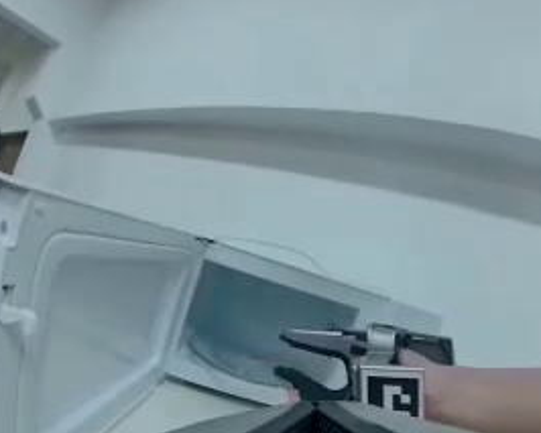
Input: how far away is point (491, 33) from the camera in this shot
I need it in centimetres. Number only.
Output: 69.0
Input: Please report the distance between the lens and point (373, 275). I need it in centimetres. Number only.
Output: 83.4
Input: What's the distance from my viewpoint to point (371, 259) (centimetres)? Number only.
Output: 85.1
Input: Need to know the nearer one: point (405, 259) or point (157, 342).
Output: point (157, 342)
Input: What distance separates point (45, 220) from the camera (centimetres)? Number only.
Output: 17.0
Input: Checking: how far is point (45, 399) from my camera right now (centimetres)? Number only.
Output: 19.9
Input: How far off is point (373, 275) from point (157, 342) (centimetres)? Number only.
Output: 61.6
